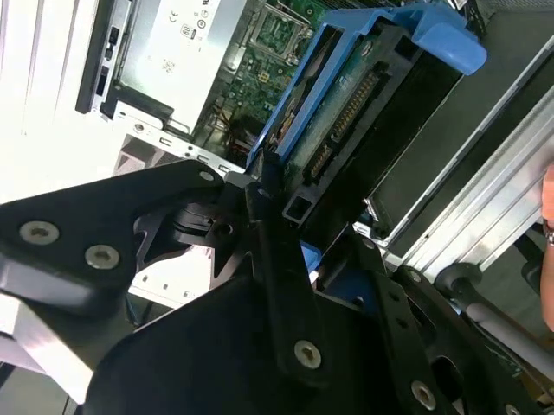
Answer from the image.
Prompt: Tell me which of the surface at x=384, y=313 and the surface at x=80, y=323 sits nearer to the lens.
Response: The surface at x=80, y=323

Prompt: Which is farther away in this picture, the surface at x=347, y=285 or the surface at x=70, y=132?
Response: The surface at x=70, y=132

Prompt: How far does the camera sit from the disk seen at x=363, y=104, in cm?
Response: 10.8 cm

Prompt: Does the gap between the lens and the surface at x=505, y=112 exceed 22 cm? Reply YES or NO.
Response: YES

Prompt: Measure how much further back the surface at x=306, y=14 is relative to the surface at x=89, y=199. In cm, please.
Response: 32.0 cm

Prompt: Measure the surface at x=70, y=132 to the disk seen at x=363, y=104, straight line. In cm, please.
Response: 51.5 cm

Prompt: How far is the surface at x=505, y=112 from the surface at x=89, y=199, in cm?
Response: 34.1 cm

